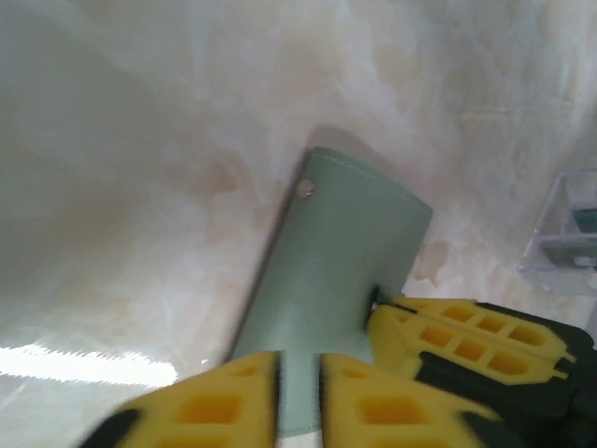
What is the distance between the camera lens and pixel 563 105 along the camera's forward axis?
29.5 centimetres

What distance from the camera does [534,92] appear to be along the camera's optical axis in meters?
0.26

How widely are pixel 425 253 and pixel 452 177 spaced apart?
0.04 m

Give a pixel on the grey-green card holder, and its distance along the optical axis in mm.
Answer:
(333, 246), 142 mm

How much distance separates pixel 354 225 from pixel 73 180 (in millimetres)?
93

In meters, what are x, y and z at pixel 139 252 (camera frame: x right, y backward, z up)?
(-0.045, -0.110, -0.008)

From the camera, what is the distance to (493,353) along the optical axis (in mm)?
122

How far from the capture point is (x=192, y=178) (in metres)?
0.12

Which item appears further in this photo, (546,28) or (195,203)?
(546,28)

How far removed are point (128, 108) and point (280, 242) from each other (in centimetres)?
6.6

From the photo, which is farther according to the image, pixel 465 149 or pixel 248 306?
pixel 465 149

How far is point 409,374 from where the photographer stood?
0.401 ft

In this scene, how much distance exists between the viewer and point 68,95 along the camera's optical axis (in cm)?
8.9

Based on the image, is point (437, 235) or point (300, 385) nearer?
point (300, 385)

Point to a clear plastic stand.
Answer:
[578, 227]

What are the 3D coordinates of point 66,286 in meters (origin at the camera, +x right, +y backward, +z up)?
(-0.060, -0.099, -0.016)

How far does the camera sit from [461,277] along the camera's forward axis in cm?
25.9

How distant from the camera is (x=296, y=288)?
0.450 ft

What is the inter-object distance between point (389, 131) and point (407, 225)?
0.137 feet
